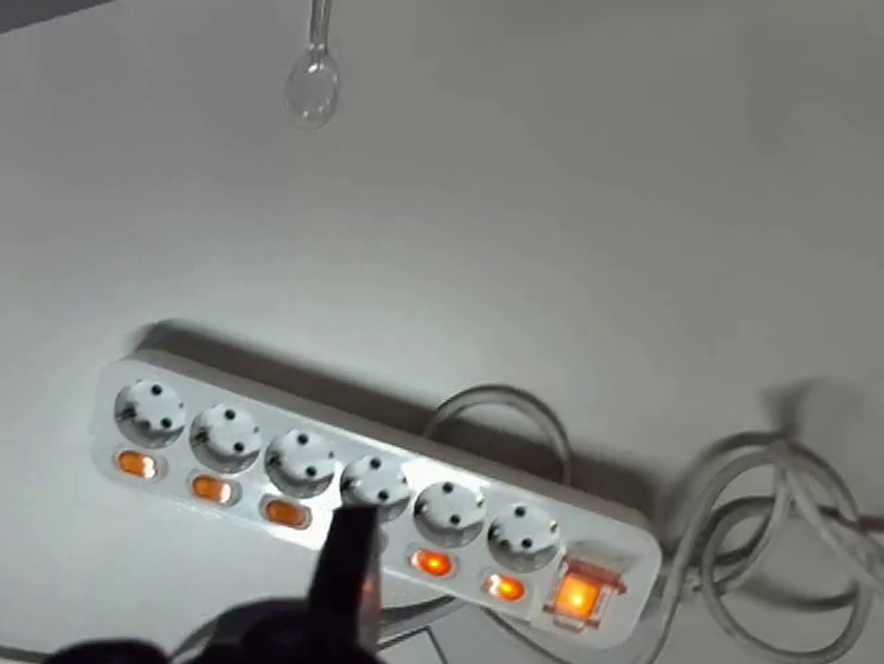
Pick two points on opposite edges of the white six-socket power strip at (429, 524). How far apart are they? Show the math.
Real size: about 31.3 cm
Edge pixels: (92, 411), (647, 598)
Size in pixels = sqrt((647 - 92)^2 + (598 - 411)^2) = 586 px
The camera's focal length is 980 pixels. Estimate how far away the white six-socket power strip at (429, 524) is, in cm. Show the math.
Distance from the camera = focal length * real size / size in pixels = 980 * 31.3 / 586 = 52.3 cm
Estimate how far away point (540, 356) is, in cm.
55.3
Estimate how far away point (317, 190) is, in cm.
52.9
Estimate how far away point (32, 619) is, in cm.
60.0
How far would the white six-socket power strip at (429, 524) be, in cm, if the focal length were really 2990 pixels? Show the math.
Distance from the camera = focal length * real size / size in pixels = 2990 * 31.3 / 586 = 159.7 cm
